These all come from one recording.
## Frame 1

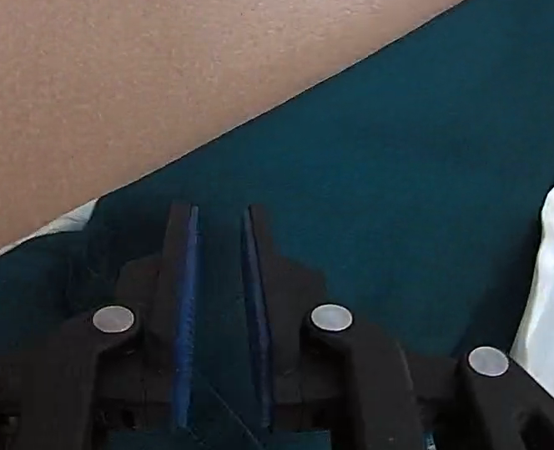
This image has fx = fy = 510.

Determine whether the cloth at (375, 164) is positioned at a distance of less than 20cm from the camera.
yes

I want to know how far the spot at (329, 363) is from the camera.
8.3cm

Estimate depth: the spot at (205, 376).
12.4cm

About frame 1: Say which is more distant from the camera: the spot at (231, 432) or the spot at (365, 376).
the spot at (231, 432)

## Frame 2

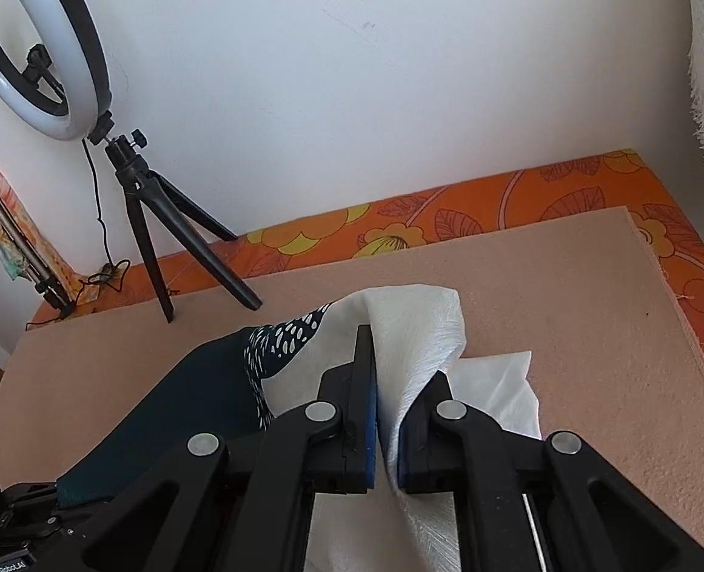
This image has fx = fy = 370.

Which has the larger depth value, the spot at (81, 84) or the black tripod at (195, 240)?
the black tripod at (195, 240)

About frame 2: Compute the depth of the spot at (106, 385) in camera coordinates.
36.5cm

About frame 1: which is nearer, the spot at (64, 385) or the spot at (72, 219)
the spot at (64, 385)

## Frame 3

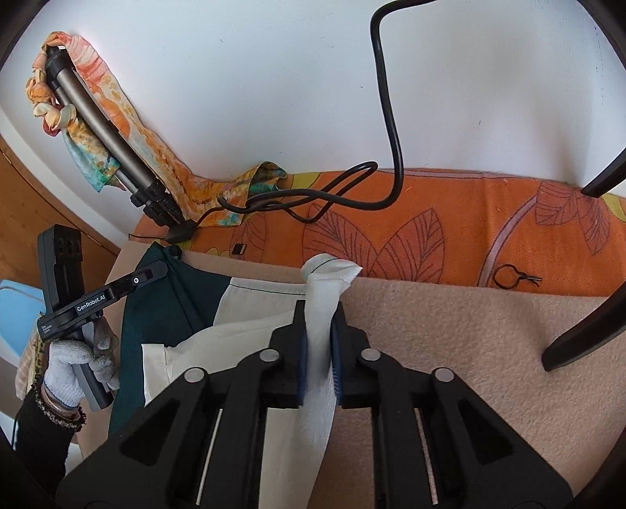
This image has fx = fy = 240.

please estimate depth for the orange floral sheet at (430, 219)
13.7cm

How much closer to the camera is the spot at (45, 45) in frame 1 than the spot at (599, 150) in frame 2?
16.6cm

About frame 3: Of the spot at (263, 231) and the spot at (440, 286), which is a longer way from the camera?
the spot at (263, 231)

